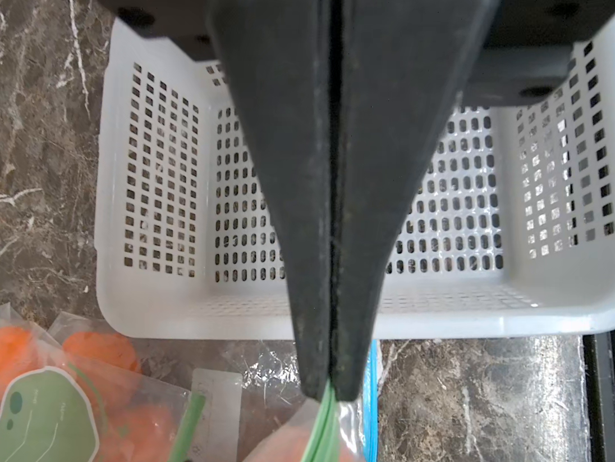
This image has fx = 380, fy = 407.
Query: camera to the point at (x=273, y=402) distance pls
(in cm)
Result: About 32.6 cm from the camera.
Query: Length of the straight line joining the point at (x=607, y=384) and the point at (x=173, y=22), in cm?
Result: roughly 34.9 cm
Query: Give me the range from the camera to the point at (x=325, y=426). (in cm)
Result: The camera is 8.5 cm from the point at (x=325, y=426).
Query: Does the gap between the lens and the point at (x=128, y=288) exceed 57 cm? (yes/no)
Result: no
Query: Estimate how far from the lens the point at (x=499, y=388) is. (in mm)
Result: Estimated at 293 mm.
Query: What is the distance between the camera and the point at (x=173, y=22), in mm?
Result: 81 mm, roughly.
